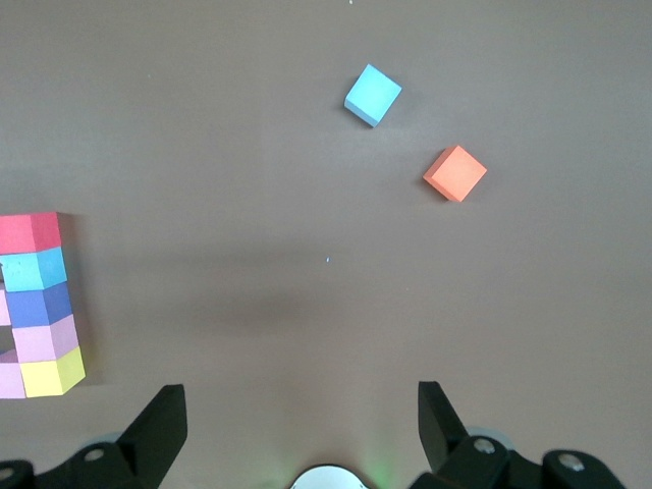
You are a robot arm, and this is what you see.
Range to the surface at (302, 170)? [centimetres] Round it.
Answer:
Approximately 65 cm.
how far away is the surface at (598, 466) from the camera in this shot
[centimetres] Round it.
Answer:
Approximately 9 cm.
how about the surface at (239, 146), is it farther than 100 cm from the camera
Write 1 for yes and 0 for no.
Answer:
0
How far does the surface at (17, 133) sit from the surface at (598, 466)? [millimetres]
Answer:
Approximately 826 mm.
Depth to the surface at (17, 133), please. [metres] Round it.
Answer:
Approximately 0.64 m.
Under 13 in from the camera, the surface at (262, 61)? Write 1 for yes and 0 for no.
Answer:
0
